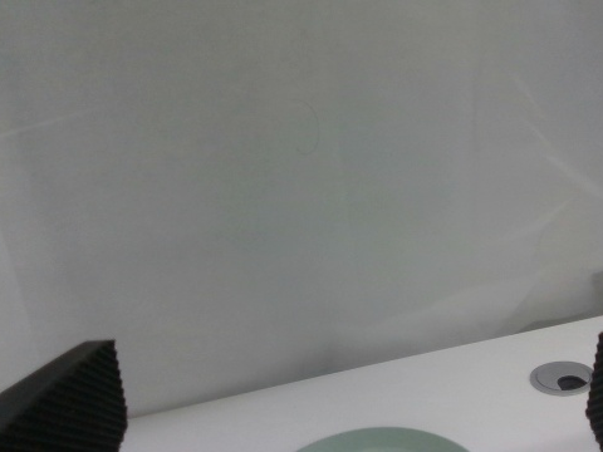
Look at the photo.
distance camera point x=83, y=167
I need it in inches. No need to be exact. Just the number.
22
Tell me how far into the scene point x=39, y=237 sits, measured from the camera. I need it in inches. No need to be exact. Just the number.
22
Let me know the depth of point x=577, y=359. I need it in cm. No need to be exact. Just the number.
54
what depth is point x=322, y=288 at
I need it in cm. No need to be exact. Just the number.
61
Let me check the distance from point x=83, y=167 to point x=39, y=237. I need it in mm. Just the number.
83
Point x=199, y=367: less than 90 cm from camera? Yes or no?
Yes
